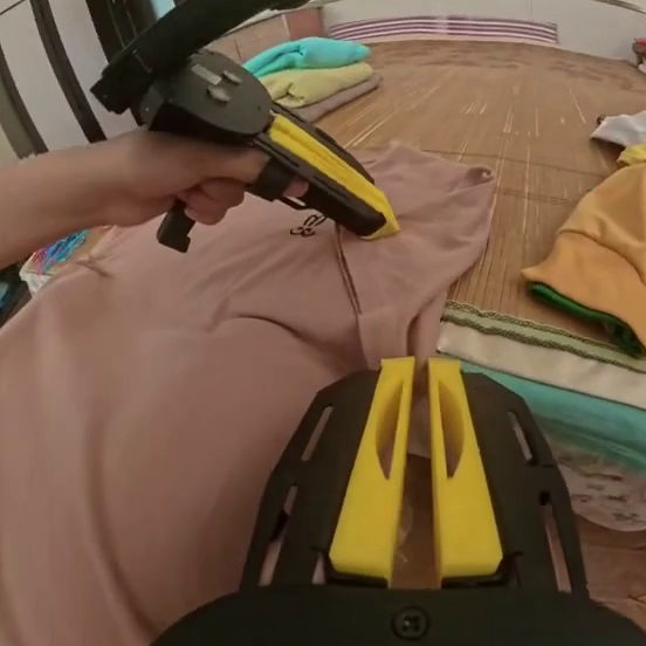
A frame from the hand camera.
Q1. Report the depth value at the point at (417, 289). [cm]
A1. 20.6 cm.

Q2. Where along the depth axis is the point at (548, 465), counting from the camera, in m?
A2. 0.062 m.

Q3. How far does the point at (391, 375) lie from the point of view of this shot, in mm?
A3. 105 mm.

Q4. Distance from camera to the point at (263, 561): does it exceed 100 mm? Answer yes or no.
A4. No.

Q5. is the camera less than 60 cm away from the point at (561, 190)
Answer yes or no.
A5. Yes.

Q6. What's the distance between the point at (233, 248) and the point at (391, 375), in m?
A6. 0.249 m.

